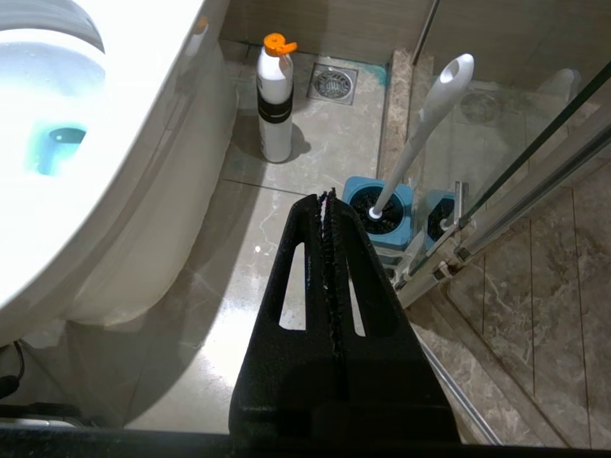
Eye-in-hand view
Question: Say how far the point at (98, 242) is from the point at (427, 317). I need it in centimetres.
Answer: 50.3 cm.

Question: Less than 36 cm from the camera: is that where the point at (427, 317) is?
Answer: No.

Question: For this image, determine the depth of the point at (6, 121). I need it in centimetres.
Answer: 50.4 cm.

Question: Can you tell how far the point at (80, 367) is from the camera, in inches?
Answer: 25.1 in.

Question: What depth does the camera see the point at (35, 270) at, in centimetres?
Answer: 28.6 cm.

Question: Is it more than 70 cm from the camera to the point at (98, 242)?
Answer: No.

